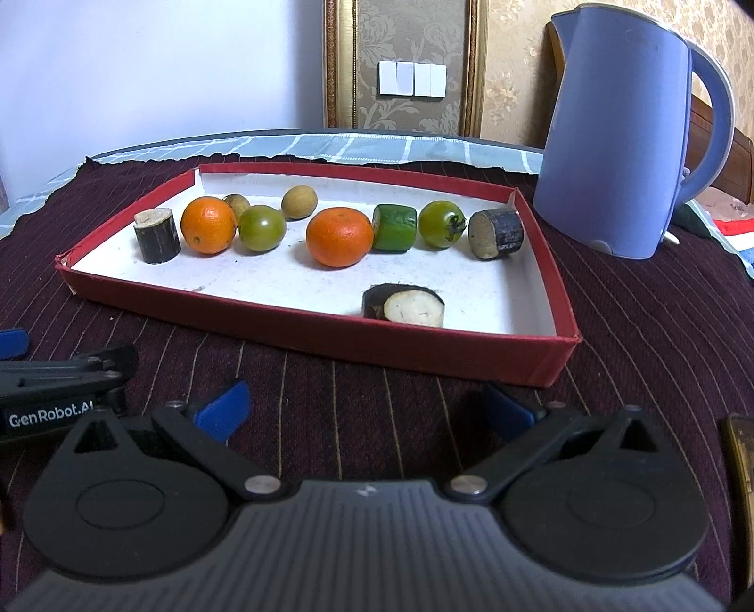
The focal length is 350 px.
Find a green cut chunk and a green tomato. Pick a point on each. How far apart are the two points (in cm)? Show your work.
Green cut chunk: pixel (396, 226), depth ≈ 22.4 cm
Green tomato: pixel (262, 229), depth ≈ 22.8 cm
Difference across the image ≈ 9.0 cm
Depth difference = 22.8 - 22.4 = 0.4 cm
Straight-line distance = sqrt(difference across the image^2 + depth difference^2) = sqrt(9.0^2 + 0.4^2) = 9.0 cm
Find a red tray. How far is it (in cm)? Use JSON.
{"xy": [324, 336], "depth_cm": 15.5}
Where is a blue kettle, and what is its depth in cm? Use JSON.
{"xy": [626, 141], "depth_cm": 21.1}
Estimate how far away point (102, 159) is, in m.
0.618
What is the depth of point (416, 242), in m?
0.253
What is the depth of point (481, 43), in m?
0.691
